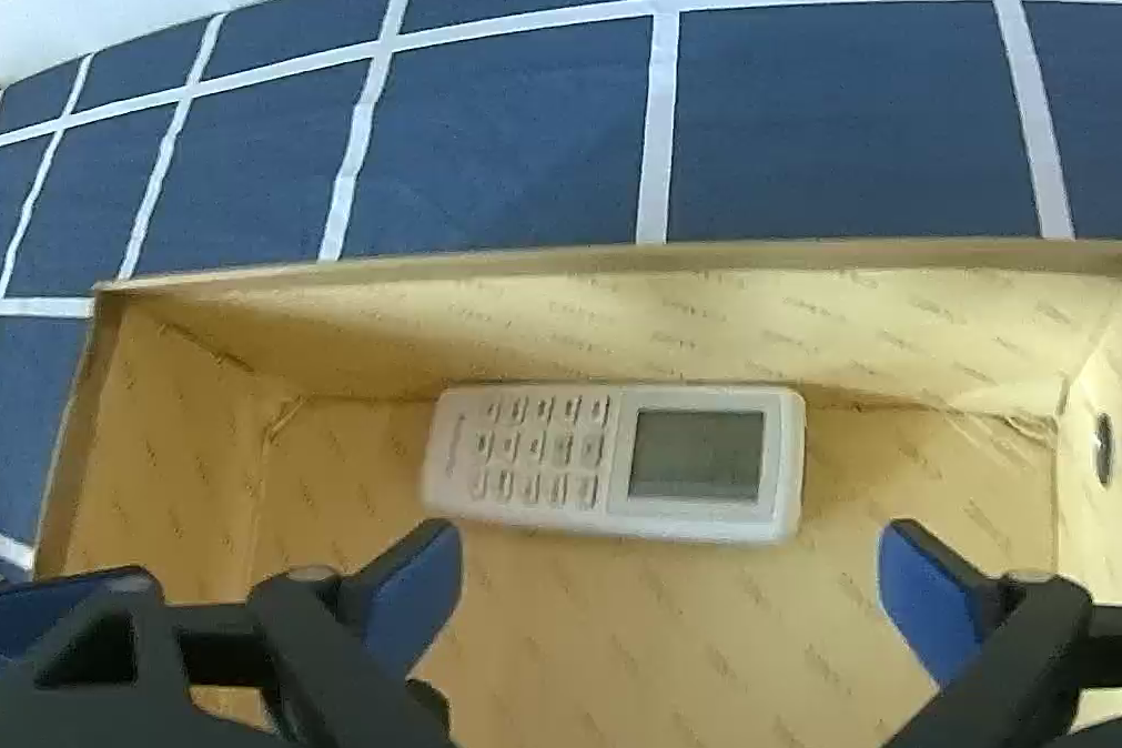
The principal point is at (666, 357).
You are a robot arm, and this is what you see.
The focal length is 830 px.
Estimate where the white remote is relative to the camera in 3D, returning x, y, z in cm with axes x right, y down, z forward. (0.5, 4.0, 25.6)
